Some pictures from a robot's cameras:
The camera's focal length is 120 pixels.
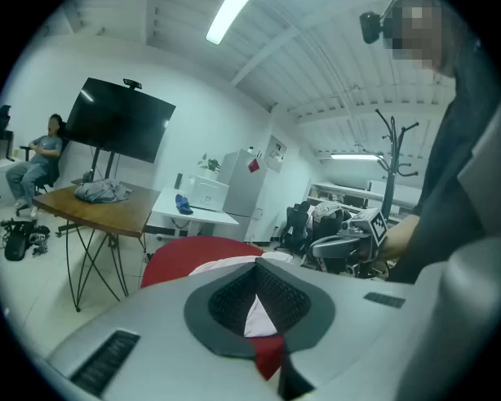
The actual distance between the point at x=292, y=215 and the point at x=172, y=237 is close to 209 cm.
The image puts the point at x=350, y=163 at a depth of 286 cm.
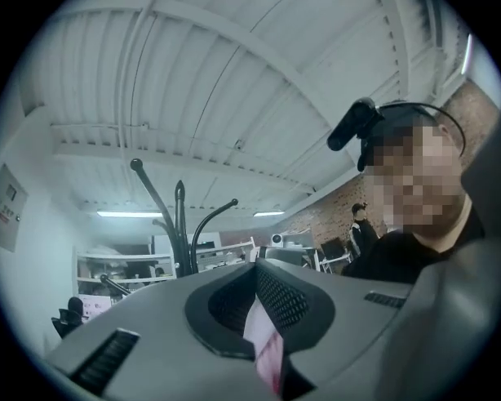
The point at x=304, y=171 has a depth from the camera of 268 cm.
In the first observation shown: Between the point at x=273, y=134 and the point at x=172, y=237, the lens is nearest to the point at x=172, y=237.
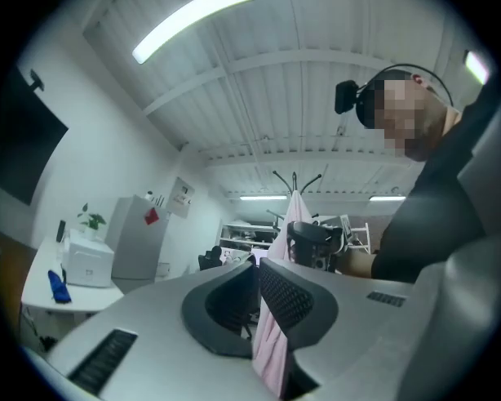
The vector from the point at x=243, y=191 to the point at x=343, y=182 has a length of 269 cm.
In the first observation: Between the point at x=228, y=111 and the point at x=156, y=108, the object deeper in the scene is the point at x=228, y=111.
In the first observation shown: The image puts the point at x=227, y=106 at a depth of 166 cm.
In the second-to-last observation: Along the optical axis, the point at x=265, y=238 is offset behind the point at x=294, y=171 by 232 cm.
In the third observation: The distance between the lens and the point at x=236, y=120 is 159 cm.
